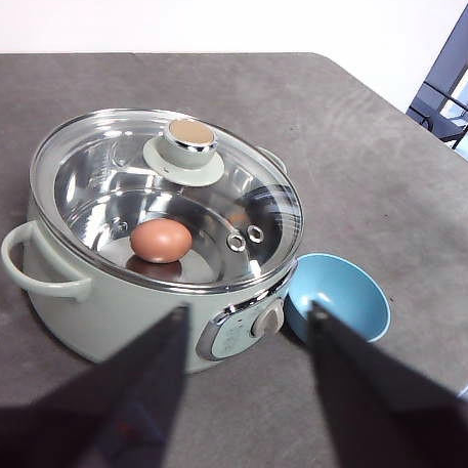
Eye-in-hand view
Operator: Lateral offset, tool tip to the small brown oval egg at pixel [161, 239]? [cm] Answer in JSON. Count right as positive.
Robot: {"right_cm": -8.7}
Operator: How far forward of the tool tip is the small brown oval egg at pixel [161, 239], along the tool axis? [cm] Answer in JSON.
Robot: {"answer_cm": 30.9}
